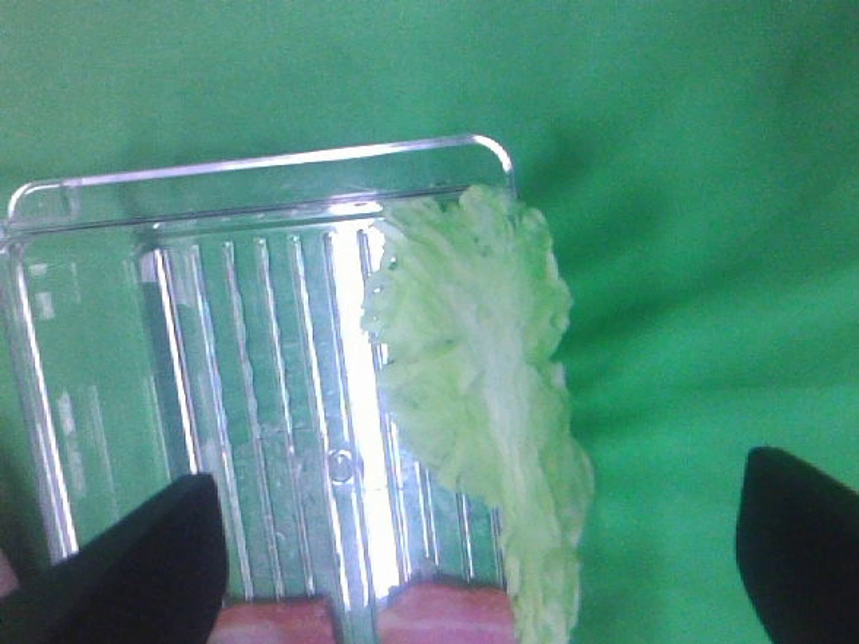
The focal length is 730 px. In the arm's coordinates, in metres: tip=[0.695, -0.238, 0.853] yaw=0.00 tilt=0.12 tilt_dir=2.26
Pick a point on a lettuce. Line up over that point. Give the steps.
Lettuce: at (465, 300)
Where the gripper would land: (482, 374)
Error right in the image ≈ -0.004 m
Error up in the image ≈ 0.020 m
Image right, in the arm's axes = (cos(yaw), sin(yaw)) = (cos(0.00), sin(0.00)) = (1.000, 0.000)
Image up, in the arm's axes = (-sin(yaw), cos(yaw)) = (0.000, 1.000)
Move = error right × image right + error up × image up = -0.004 × (1.000, 0.000) + 0.020 × (0.000, 1.000) = (-0.004, 0.020) m
Goal = tip + move = (0.695, -0.238) + (-0.004, 0.020) = (0.691, -0.218) m
Distance to move = √((-0.004)² + 0.020²) = 0.02040 m
Lined up before moving (within 0.02 m)? 0.02040 ≥ 0.02, so no
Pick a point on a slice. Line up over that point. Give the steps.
Slice: at (446, 634)
Where the gripper would land: (482, 374)
Error right in the image ≈ -0.010 m
Error up in the image ≈ -0.096 m
Image right, in the arm's axes = (cos(yaw), sin(yaw)) = (cos(0.00), sin(0.00)) = (1.000, 0.000)
Image up, in the arm's axes = (-sin(yaw), cos(yaw)) = (0.000, 1.000)
Move = error right × image right + error up × image up = -0.010 × (1.000, 0.000) + (-0.096) × (0.000, 1.000) = (-0.010, -0.096) m
Goal = tip + move = (0.695, -0.238) + (-0.010, -0.096) = (0.685, -0.334) m
Distance to move = √((-0.010)² + (-0.096)²) = 0.097 m
Lined up before moving (within 0.02 m)? 0.097 ≥ 0.02, so no
